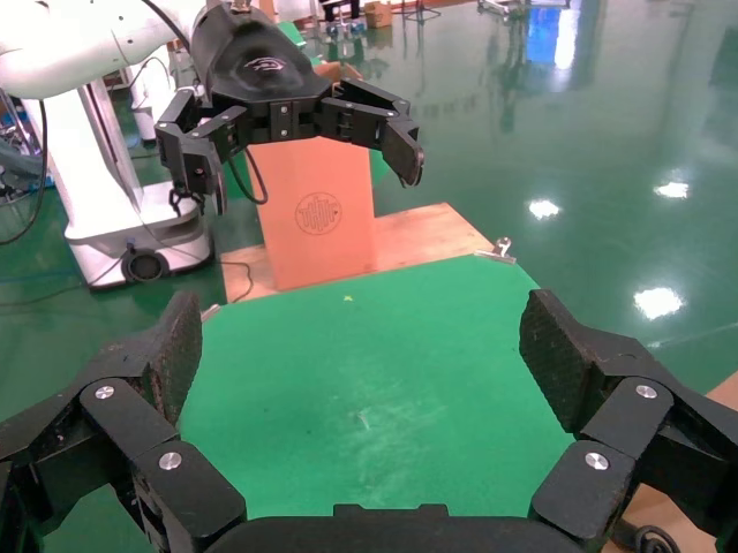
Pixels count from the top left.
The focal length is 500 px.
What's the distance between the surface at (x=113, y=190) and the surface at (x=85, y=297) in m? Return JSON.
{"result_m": 0.50}
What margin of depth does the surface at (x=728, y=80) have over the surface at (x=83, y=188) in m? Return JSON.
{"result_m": 1.05}
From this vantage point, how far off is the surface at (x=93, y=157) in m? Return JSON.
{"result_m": 1.76}
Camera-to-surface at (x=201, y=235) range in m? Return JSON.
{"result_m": 2.03}
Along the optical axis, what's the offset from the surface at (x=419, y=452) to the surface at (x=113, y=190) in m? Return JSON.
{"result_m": 1.25}
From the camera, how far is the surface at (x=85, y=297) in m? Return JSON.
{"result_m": 2.03}
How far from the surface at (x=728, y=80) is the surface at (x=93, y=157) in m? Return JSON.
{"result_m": 3.18}
